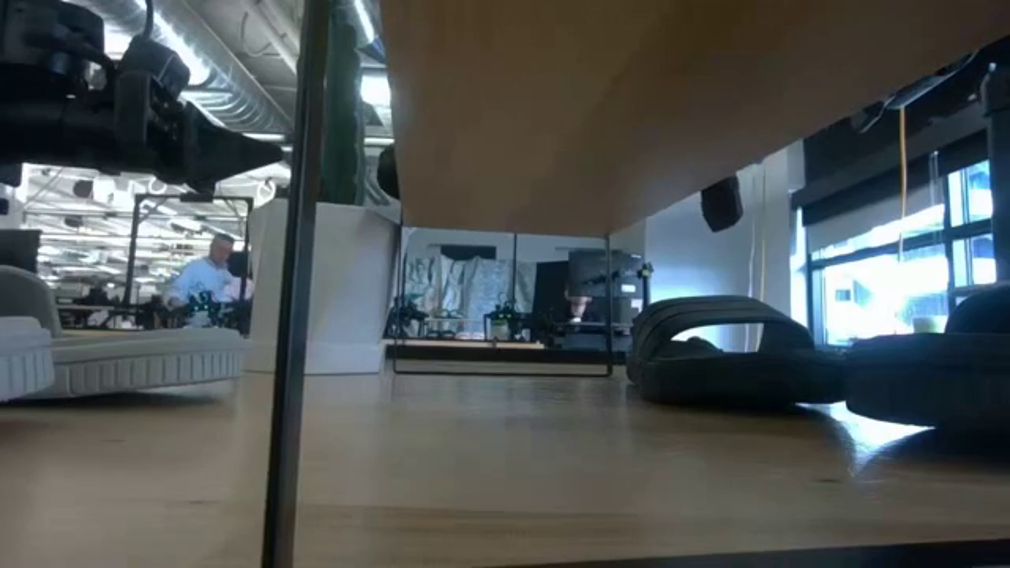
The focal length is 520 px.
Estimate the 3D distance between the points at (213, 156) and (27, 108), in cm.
13.2
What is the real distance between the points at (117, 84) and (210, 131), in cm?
8.4
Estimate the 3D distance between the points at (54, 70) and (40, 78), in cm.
1.4
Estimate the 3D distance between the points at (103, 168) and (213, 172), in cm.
8.6
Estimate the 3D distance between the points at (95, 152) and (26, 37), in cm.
9.9
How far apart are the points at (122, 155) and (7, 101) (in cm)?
8.4
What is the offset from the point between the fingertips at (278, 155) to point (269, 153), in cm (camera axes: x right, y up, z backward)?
-0.5, -0.1, 0.8
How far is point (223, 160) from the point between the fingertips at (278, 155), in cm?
4.6
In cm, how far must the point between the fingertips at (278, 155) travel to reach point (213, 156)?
5.3
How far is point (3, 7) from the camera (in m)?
0.410
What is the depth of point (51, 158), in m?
0.419
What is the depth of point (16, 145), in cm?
40.5
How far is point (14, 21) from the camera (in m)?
0.406
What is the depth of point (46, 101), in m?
0.407
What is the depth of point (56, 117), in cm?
40.4
